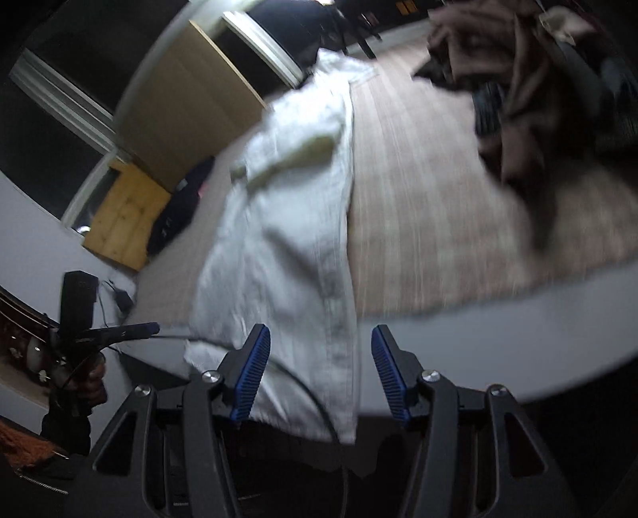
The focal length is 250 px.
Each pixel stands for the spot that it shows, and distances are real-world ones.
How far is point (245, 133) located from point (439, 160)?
2.025ft

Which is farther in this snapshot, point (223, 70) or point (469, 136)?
point (223, 70)

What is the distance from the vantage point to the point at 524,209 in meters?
0.136

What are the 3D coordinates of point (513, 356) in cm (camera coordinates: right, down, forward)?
(11.9, 5.7, 10.8)

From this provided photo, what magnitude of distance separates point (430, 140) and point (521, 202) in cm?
12.4

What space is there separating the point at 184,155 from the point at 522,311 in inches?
36.80

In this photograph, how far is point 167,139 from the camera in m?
0.635

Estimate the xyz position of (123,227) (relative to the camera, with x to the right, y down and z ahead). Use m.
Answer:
(-0.761, -0.138, 0.708)

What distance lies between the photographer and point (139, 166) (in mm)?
735

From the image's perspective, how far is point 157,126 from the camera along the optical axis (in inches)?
22.97

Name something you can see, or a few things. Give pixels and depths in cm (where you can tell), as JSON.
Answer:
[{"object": "beige striped mat", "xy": [419, 191], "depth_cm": 20.2}, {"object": "thin black cable", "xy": [314, 398]}, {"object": "pale table", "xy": [498, 342], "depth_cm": 11.8}]

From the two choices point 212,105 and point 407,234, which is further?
point 212,105

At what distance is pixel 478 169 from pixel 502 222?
0.060 meters

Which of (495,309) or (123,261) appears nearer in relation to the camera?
(495,309)

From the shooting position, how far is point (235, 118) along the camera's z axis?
59.4cm

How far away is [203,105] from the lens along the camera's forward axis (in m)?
0.547

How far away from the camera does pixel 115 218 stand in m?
0.689

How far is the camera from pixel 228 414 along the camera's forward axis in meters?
0.063
